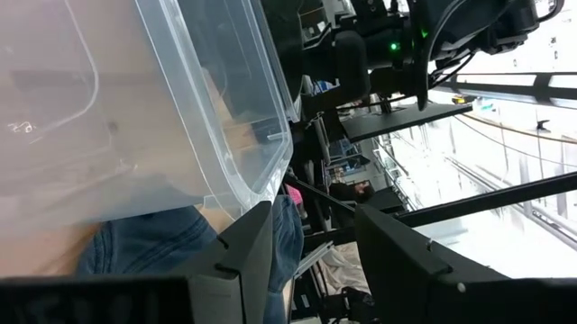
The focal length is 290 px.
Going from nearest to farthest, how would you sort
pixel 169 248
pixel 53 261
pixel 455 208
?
pixel 53 261
pixel 169 248
pixel 455 208

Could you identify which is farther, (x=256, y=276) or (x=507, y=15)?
(x=507, y=15)

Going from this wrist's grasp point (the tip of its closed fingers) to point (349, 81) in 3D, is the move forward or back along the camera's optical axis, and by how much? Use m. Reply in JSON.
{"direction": "forward", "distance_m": 0.207}

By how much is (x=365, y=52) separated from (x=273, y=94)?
10.9cm

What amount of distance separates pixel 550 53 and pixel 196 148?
3274 millimetres

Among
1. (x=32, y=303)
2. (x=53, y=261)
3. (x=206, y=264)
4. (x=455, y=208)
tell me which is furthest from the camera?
(x=455, y=208)

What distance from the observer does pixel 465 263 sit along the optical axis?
0.064 m

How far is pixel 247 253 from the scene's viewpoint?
0.217ft

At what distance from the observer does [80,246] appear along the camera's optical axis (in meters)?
0.171

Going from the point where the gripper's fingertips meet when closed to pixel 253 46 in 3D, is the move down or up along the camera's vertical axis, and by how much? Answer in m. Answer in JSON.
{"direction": "up", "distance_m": 0.139}

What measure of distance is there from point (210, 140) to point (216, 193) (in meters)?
0.019

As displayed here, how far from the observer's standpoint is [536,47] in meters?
2.508

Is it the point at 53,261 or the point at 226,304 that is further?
the point at 53,261

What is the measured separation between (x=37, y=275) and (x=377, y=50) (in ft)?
1.086

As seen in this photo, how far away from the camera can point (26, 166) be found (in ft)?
0.495

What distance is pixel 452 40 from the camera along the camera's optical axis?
11.75 inches

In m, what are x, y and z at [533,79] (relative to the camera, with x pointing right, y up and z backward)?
(1.564, 0.546, -1.864)

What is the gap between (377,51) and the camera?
0.315 meters

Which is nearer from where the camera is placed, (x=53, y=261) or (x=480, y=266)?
(x=480, y=266)

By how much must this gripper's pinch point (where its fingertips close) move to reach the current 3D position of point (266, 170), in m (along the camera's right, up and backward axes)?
(-0.026, 0.015, -0.079)

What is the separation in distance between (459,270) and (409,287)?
0.042 feet

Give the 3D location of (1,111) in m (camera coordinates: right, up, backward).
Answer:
(-0.146, 0.027, -0.146)

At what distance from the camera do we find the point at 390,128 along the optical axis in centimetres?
109.2

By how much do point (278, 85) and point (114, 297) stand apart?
0.956ft

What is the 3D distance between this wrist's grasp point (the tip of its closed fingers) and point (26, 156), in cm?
15.7

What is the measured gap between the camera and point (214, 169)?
101mm

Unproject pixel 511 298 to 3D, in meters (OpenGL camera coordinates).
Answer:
(0.032, -0.020, -0.042)
